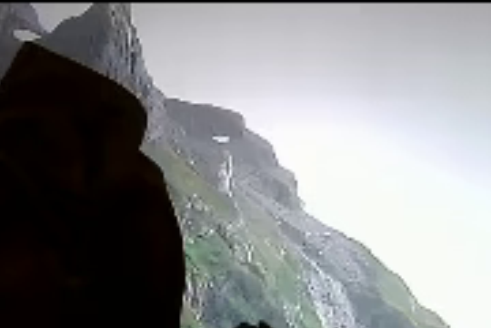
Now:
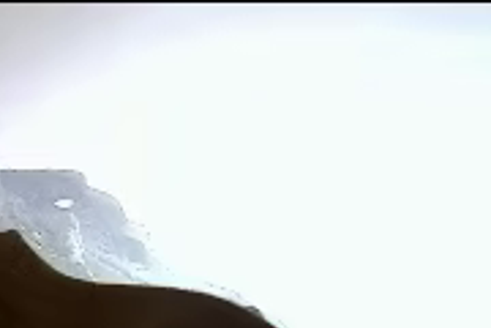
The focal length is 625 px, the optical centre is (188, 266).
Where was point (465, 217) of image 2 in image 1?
out of view
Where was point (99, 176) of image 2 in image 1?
[261, 125]
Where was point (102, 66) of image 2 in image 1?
[276, 27]
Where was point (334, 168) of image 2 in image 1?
[479, 156]
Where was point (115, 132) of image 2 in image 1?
[281, 88]
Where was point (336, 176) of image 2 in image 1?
[481, 164]
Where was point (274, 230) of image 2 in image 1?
[415, 203]
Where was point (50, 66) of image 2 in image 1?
[228, 18]
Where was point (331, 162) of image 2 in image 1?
[477, 151]
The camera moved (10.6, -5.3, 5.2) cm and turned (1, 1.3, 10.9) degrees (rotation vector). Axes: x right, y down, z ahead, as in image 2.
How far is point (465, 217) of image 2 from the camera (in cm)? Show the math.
In image 1: out of view, so can't triangulate
Depth by eye ≈ 50.4 cm
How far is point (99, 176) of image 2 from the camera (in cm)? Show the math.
In image 1: (261, 125)
Lens distortion: small
Corrected for the turn = (261, 125) rotated by (-1, -1.3, -10.9) degrees = (220, 127)
Disparity in x = 220 - 99 = 121 px
Pixels from centre = 220 - 188 = 32 px
Depth = (focal length × move right - pixels from centre × move ahead) / disparity = (625 × 10.6 - 32 × 5.2) / 121 = (6625 - 166.4) / 121 = 6458.6 / 121 = 53.4 cm
